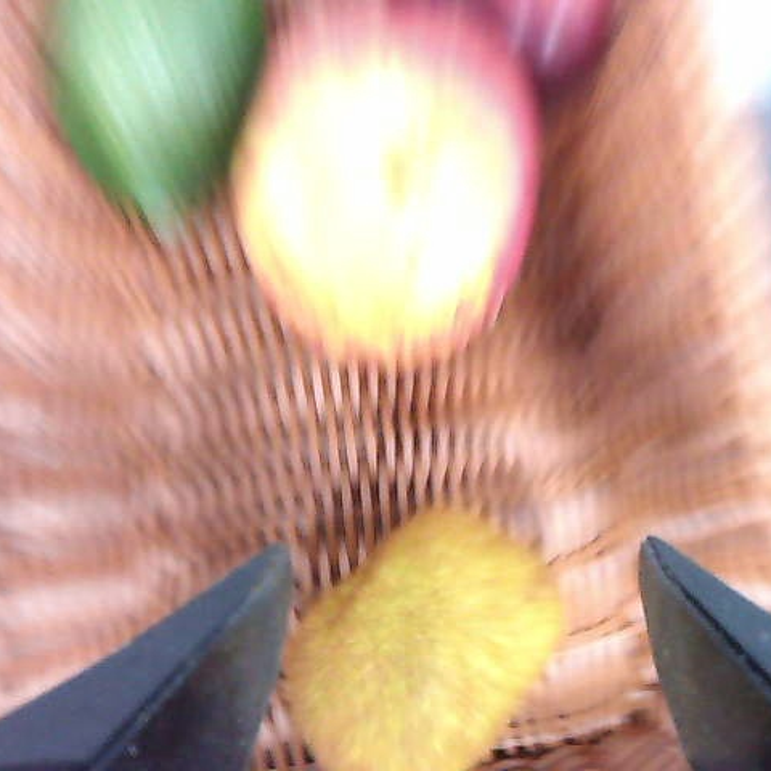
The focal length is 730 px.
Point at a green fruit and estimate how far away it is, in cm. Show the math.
Location: (153, 89)
Edge pixels: (58, 116), (241, 116)
Apparent size = 241 - 58 = 183 px
Physical size ≈ 4.6 cm
Distance from the camera = focal length × physical size / apparent size = 730 × 4.6 / 183 = 18.3 cm
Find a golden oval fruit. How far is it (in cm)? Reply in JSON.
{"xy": [426, 644], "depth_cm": 16.1}
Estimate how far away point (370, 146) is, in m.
0.162
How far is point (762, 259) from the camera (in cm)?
18.2
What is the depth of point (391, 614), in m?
0.161
